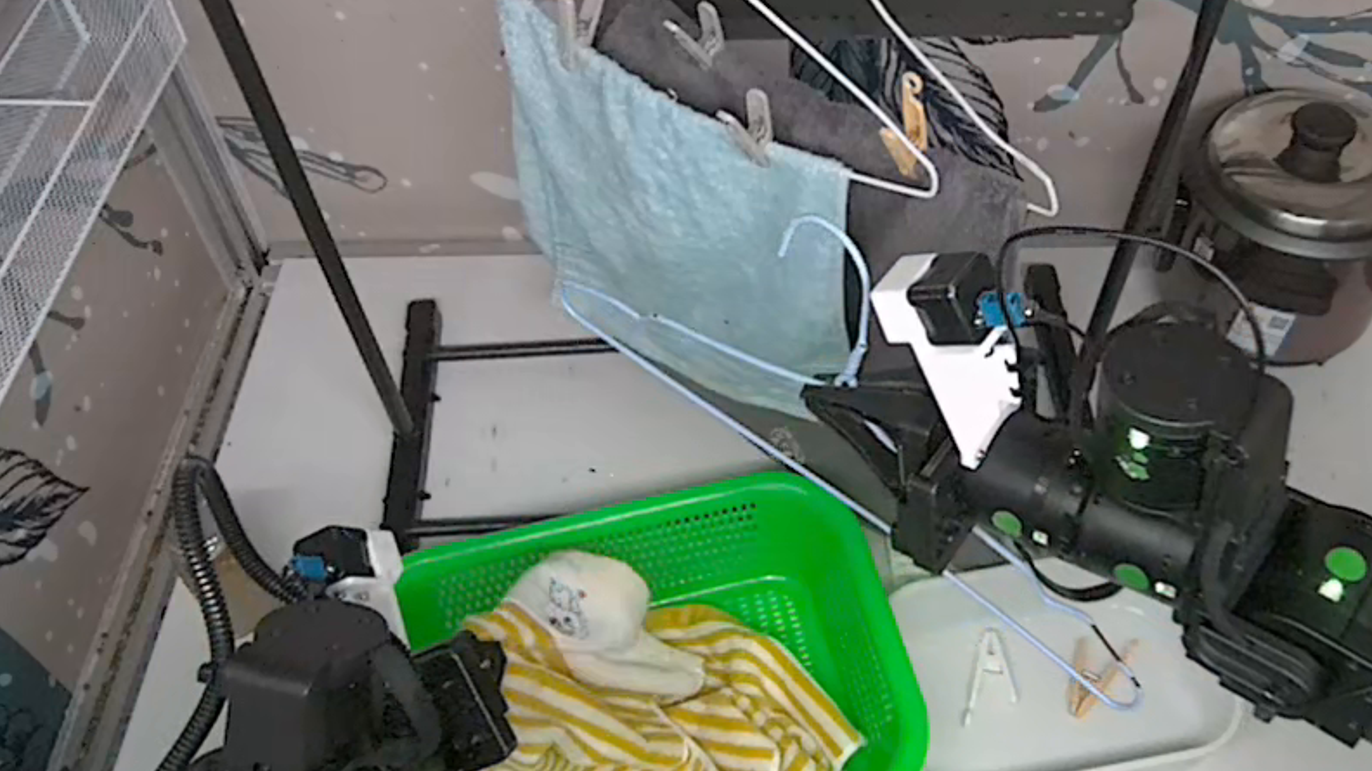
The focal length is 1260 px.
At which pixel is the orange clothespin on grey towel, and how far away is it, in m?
(910, 101), 0.744 m
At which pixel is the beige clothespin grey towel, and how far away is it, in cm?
(704, 49), 81.8 cm
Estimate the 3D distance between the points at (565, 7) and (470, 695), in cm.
42.9
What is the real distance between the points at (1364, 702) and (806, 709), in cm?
48.0
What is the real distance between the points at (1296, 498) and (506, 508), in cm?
68.1
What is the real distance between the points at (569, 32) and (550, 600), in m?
0.369
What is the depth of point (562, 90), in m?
0.867
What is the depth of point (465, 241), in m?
1.278
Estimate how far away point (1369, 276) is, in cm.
107.1
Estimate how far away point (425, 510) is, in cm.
105.0
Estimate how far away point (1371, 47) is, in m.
1.112
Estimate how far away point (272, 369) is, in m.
1.178
